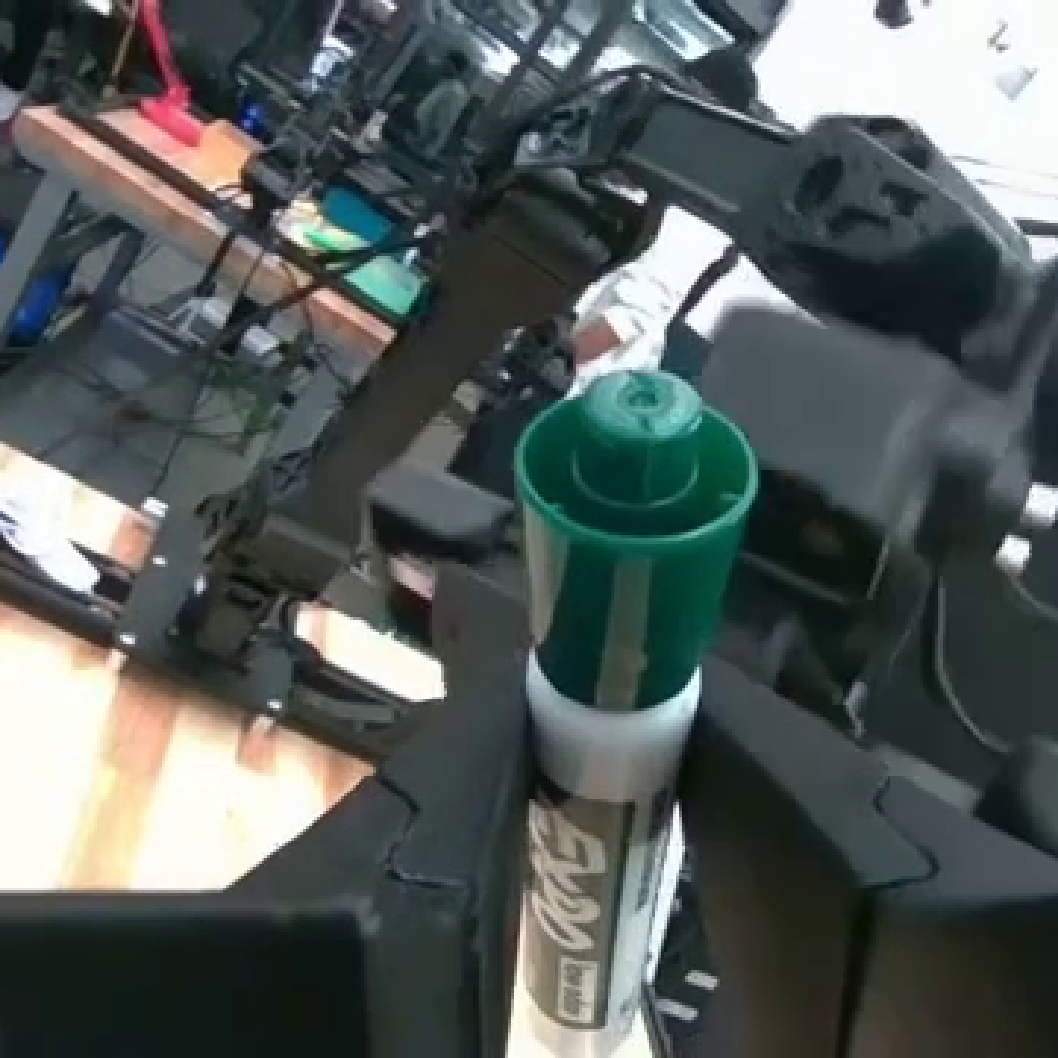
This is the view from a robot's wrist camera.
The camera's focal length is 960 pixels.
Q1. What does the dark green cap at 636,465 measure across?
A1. approx. 1.7cm

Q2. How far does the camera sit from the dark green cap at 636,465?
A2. approx. 7.2cm

